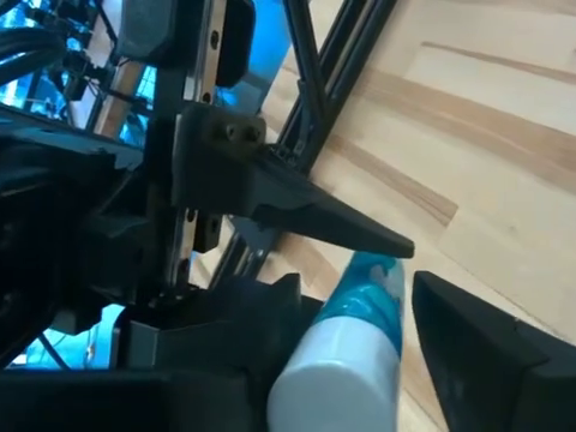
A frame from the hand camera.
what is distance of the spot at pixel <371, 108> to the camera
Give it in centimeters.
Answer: 45.4 cm.
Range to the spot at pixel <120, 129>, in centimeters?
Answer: 161.4 cm.
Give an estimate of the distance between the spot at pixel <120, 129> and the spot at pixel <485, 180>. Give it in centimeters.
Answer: 156.7 cm.
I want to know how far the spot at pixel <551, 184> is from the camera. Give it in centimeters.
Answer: 28.2 cm.
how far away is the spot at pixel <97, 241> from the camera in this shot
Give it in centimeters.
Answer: 11.8 cm.
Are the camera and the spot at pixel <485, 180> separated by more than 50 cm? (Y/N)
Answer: N.
